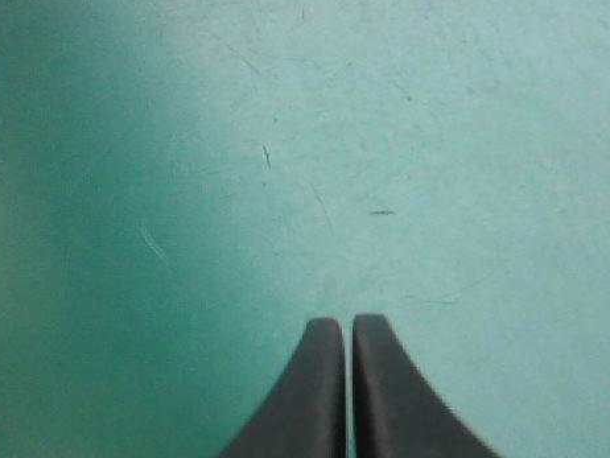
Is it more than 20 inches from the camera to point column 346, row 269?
no
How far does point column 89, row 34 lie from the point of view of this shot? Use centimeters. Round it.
27 centimeters
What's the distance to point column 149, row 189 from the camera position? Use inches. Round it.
10 inches
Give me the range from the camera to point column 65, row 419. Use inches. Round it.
9 inches
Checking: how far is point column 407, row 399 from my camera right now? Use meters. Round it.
0.09 meters
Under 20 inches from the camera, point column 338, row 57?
yes
